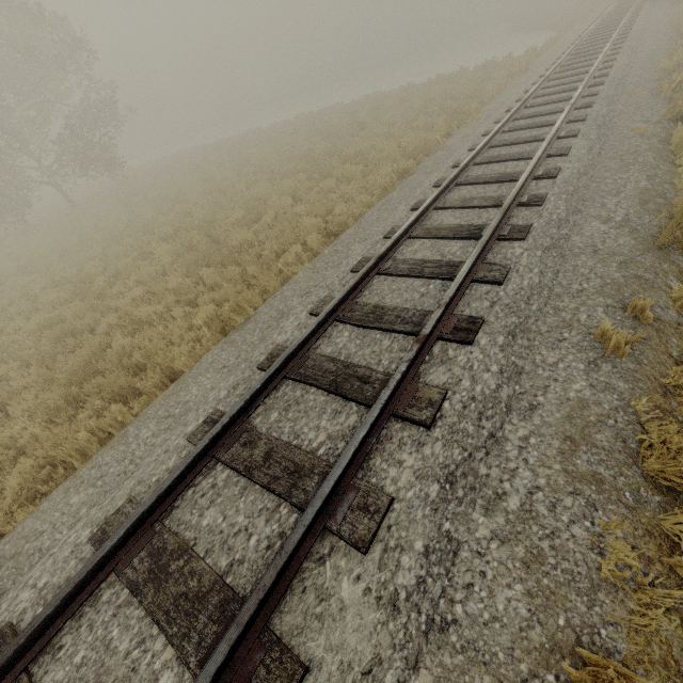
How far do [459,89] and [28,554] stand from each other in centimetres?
2302

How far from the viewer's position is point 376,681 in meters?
2.14

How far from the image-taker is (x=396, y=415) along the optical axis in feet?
11.3

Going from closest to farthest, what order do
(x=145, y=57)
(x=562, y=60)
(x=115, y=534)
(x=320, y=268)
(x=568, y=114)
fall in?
(x=115, y=534) < (x=320, y=268) < (x=568, y=114) < (x=562, y=60) < (x=145, y=57)

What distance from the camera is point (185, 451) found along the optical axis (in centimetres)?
392

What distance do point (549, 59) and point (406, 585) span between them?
24.2 meters

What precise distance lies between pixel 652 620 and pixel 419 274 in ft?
13.9

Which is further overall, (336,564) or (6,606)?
(6,606)

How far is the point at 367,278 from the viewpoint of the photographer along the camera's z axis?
5.56 metres

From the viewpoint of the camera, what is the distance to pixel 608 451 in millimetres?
2850

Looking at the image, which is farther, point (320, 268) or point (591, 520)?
point (320, 268)

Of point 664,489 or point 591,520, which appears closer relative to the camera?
point 591,520

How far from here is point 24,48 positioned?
2045 cm

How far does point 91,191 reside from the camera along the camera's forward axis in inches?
1252

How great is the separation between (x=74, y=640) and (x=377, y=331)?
409cm

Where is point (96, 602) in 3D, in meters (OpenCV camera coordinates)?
(-2.09, 2.23, 2.92)

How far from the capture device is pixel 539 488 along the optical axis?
9.09 feet

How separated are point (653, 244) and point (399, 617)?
18.4 feet

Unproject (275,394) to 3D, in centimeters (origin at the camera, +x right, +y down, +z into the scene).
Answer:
(-81, 65, 423)

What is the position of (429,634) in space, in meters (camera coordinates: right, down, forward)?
(0.59, 1.96, 2.29)

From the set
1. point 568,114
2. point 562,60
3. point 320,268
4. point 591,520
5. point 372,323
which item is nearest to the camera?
point 591,520

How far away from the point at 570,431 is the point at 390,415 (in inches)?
63.0

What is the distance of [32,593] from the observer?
3135 mm
